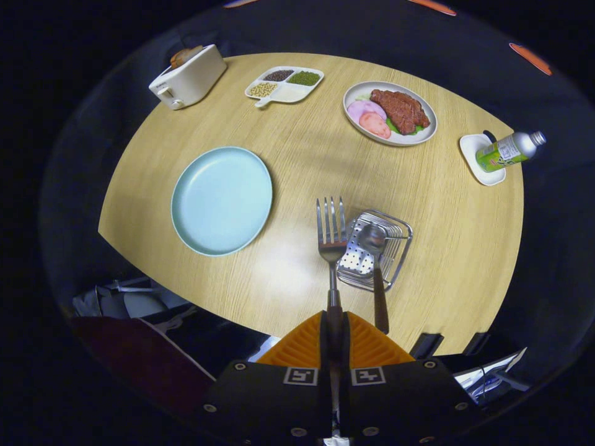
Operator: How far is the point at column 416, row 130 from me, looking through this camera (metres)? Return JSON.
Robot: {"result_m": 0.302}
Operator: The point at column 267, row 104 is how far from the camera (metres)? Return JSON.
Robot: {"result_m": 0.362}
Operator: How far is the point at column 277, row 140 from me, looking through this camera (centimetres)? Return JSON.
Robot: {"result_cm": 34.6}
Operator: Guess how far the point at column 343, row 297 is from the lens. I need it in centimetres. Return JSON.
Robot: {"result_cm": 30.3}
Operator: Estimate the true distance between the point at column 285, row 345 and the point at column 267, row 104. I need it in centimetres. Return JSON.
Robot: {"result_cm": 45.6}
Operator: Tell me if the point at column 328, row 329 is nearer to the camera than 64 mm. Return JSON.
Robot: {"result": false}
